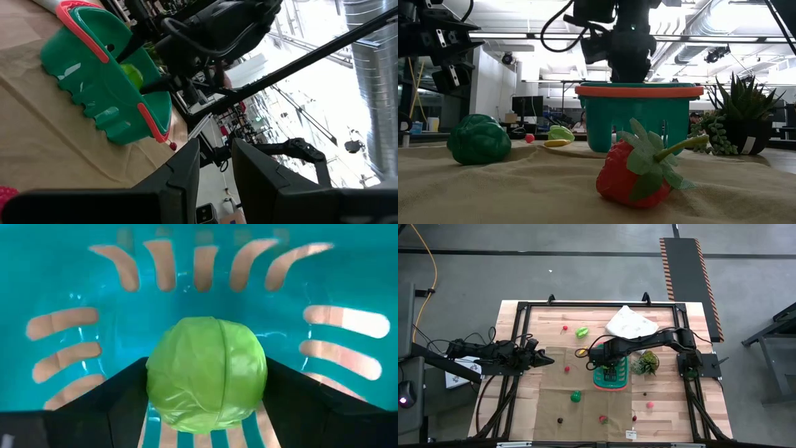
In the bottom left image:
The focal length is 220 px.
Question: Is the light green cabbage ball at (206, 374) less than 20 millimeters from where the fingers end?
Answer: No

